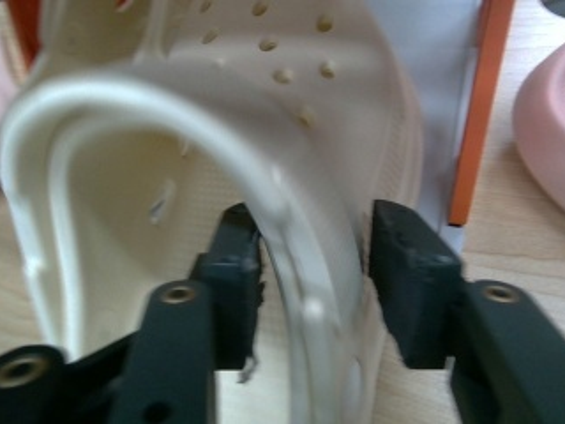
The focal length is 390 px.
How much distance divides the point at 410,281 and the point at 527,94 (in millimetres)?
129

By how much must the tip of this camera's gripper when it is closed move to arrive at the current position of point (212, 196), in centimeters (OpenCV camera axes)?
(-4.4, -1.4, 7.9)

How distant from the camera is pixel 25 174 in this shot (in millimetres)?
112

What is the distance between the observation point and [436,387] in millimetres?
141

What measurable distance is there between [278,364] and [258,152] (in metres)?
0.109

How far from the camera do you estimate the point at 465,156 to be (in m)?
0.143

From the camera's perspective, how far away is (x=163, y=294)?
7.1 centimetres

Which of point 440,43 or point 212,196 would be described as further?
point 440,43

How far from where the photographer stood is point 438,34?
217mm

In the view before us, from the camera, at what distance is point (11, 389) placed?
0.172 feet

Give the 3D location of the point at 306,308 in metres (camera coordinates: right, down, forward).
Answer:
(0.005, 0.020, 0.082)

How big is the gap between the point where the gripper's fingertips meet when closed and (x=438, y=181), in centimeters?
8.5

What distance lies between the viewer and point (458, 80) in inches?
7.74

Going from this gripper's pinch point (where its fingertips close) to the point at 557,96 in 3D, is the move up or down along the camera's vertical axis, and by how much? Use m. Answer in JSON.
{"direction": "up", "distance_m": 0.051}

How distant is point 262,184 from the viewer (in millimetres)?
81

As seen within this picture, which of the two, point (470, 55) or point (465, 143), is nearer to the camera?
point (465, 143)

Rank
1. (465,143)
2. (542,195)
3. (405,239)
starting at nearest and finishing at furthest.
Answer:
(405,239) < (465,143) < (542,195)

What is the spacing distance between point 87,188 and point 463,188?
0.457 feet

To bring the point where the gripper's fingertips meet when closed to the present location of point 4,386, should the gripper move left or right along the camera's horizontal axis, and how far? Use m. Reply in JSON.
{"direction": "left", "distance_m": 0.048}

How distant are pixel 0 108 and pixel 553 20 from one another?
35.5cm

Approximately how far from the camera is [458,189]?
5.87 inches

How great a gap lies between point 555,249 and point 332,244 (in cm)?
12.1

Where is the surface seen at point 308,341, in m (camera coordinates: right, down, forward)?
(0.006, 0.028, 0.082)

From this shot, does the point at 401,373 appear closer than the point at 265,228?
No

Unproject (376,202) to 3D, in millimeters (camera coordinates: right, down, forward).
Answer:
(24, -3, 98)

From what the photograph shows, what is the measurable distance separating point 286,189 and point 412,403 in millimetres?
108

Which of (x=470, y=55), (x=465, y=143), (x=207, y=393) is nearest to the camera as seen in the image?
(x=207, y=393)
